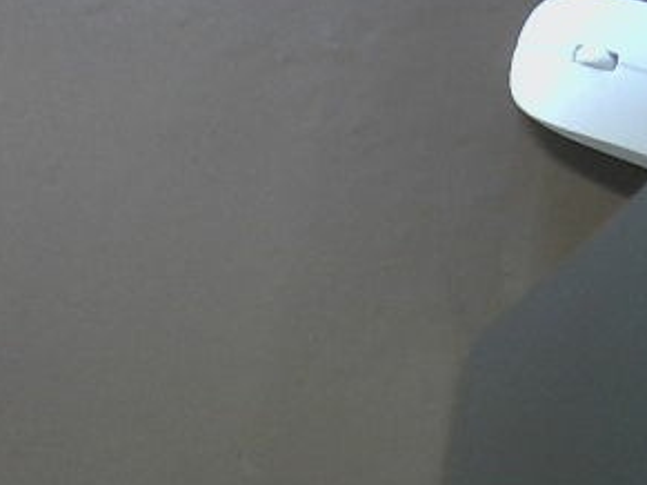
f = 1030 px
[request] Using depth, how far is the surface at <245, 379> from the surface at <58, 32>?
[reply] It's about 13.7 cm.
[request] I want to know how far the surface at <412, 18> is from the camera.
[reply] I'd say 39.0 cm.
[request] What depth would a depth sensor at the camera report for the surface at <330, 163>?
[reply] Close to 37.2 cm.
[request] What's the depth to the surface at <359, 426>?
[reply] The depth is 34.8 cm.
